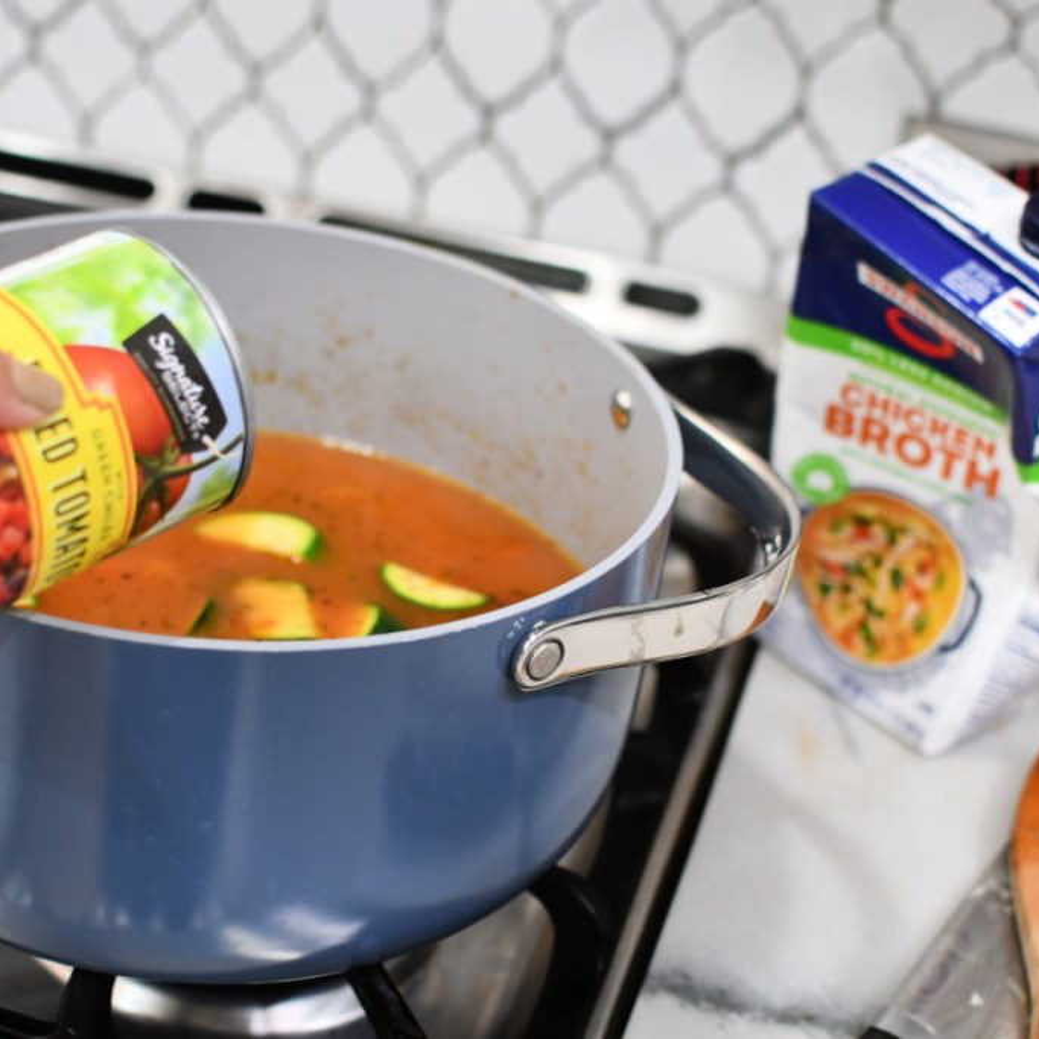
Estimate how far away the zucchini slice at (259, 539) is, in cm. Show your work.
Edges: (204, 519), (320, 548)
True size ≈ 5.9 cm
Apparent size = √((320 - 204)² + (548 - 519)²) = 120 px
Focal length ≈ 1610 px
Distance from the camera = focal length × true size / apparent size = 1610 × 5.9 / 120 = 79.2 cm
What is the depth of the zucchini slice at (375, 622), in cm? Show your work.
Edges: (341, 623), (401, 623)
True size ≈ 2.8 cm
Apparent size = 401 - 341 = 60 px
Distance from the camera = focal length × true size / apparent size = 1610 × 2.8 / 60 = 75.1 cm
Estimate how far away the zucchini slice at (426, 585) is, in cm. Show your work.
Edges: (380, 569), (484, 605)
True size ≈ 5.3 cm
Apparent size = √((484 - 380)² + (605 - 569)²) = 110 px
Distance from the camera = focal length × true size / apparent size = 1610 × 5.3 / 110 = 77.6 cm
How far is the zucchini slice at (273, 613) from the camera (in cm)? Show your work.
Edges: (230, 606), (311, 606)
True size ≈ 3.7 cm
Apparent size = 311 - 230 = 81 px
Distance from the camera = focal length × true size / apparent size = 1610 × 3.7 / 81 = 73.5 cm
